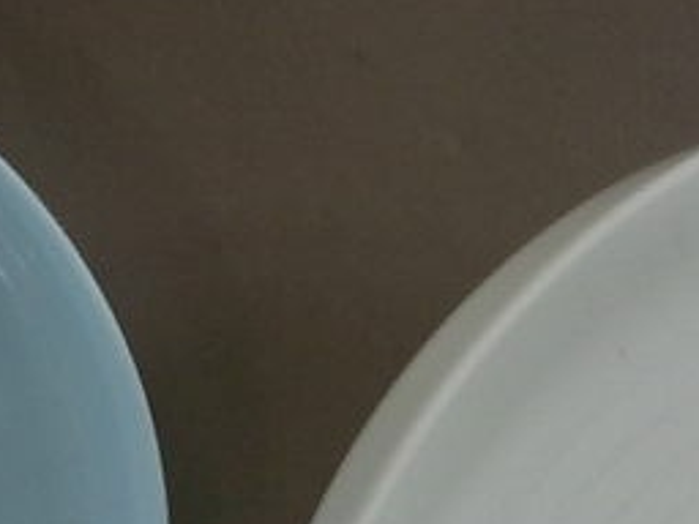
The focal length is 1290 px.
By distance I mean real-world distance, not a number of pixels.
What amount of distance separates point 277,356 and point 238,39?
5.8 cm

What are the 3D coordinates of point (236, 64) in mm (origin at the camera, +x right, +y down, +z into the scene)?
(-20, -35, 224)

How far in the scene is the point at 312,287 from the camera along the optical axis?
0.783 feet

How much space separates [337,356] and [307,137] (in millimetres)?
42

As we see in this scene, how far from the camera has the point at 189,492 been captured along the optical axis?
0.236m

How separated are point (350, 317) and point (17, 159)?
0.229 feet

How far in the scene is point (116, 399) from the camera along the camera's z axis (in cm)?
20.4

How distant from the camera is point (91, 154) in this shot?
0.216 metres

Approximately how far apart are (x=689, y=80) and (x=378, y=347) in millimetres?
82

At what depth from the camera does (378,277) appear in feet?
0.801

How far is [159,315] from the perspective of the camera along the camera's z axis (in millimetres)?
227

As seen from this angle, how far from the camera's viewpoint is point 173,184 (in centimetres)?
22.3

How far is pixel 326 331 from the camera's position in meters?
0.242

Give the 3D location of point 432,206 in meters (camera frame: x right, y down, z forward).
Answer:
(0.015, -0.011, 0.246)

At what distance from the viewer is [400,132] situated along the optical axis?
0.240 meters

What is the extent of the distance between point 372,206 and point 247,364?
0.122 feet

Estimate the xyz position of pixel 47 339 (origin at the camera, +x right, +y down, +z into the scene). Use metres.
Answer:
(-0.048, 0.012, 0.200)
